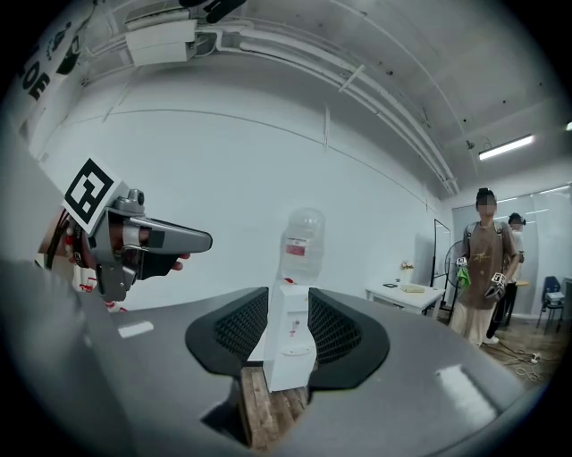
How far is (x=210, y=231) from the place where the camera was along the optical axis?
0.823 m

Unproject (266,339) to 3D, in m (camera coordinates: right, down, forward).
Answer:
(-0.144, 0.868, 0.816)

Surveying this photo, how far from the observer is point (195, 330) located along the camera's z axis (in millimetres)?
46

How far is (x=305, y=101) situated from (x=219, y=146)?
1.113 metres

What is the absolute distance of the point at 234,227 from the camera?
34.45 inches

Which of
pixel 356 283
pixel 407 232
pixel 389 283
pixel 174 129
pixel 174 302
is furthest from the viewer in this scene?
pixel 407 232

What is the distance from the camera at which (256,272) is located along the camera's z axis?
0.889 meters

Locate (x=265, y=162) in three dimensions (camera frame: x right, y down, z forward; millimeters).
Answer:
(-157, -470, 987)

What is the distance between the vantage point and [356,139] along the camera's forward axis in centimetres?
136.6

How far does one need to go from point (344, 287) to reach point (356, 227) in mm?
575

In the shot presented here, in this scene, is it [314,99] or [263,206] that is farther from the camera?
[314,99]

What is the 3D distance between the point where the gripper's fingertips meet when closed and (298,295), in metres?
0.664

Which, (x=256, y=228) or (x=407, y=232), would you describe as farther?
(x=407, y=232)

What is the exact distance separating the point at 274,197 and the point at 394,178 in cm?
174.4

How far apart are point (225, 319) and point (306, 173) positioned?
1147 millimetres

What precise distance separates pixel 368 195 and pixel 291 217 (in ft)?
3.327

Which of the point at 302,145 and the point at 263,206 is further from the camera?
the point at 302,145

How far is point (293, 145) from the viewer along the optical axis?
108.1cm

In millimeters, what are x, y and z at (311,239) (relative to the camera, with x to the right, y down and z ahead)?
(146, 94, 768)

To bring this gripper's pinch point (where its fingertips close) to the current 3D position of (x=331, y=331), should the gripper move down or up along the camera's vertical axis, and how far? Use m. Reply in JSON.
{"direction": "down", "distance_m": 0.020}

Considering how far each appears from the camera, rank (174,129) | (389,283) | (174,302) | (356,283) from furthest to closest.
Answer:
(389,283) → (356,283) → (174,129) → (174,302)

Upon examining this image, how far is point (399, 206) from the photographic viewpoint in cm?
150.1

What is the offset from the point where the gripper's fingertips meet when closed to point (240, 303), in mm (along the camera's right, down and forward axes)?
(-24, 1, -25)

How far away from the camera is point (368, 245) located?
123.4 centimetres

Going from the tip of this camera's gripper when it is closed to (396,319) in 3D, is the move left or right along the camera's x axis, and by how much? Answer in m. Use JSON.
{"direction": "right", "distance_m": 0.064}

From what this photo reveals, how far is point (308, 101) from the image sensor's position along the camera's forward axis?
1214mm

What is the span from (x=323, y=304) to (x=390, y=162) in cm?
228.9
